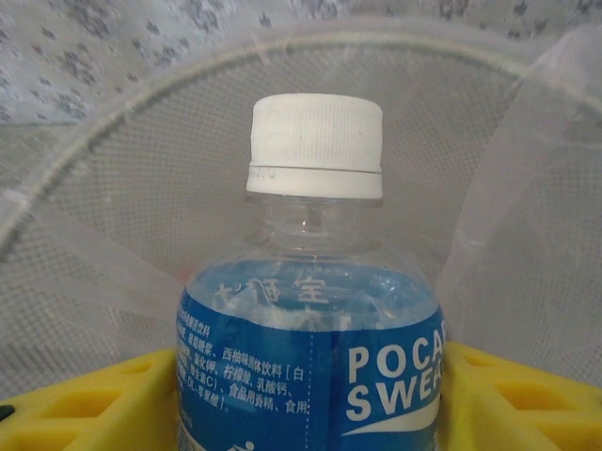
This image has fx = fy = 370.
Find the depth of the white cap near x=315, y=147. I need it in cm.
It's 7.7 centimetres away.
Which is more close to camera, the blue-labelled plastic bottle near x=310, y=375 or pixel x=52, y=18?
The nearer one is the blue-labelled plastic bottle near x=310, y=375.
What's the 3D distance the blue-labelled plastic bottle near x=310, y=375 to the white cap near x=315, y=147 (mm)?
Around 45 millimetres.
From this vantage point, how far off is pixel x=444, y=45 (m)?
Looks like 0.145 metres.
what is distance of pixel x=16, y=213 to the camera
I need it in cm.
Roughly 13.3 centimetres from the viewpoint.
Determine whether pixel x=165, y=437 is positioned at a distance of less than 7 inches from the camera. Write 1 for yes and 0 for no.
1
